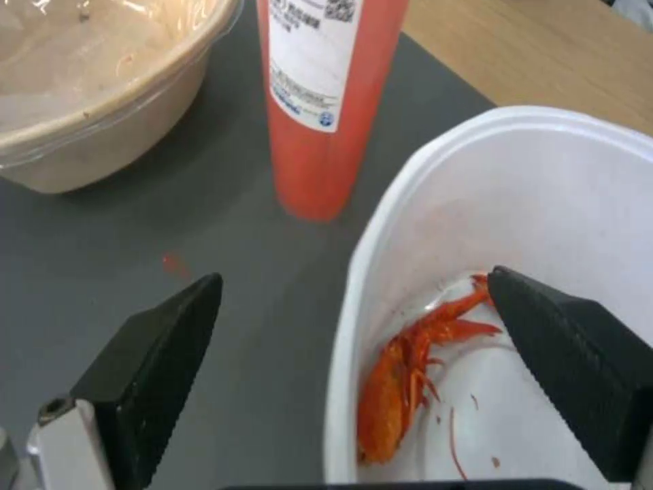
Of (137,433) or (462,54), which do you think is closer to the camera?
(137,433)

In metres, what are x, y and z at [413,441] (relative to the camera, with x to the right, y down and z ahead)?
(0.046, 0.078, 0.177)

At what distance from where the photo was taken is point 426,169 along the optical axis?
140 mm

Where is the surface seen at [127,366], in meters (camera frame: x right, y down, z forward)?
(-0.047, 0.021, 0.076)

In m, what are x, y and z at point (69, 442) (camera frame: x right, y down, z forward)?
(-0.048, 0.027, 0.061)

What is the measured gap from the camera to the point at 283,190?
0.219 metres

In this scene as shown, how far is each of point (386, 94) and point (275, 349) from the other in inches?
7.68

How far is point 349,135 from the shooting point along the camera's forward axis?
0.175 meters

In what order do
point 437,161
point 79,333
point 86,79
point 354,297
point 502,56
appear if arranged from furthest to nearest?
point 502,56 > point 86,79 > point 79,333 > point 437,161 > point 354,297

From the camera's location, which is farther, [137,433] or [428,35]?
[428,35]

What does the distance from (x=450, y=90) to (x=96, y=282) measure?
303 millimetres

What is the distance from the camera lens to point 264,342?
0.625 feet

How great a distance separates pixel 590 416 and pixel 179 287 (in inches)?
7.58

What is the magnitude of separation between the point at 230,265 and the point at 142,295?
5.1 centimetres

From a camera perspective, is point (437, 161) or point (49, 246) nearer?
point (437, 161)

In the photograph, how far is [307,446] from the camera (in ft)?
0.565

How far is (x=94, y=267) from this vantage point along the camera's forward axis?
0.194m

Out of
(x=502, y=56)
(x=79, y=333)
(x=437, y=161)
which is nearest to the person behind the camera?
(x=437, y=161)

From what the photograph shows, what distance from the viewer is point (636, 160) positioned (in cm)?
16.8

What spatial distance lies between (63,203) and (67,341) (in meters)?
0.073

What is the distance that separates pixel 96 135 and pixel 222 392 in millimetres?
125

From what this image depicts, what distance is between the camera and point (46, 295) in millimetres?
184

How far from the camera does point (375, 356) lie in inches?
7.03
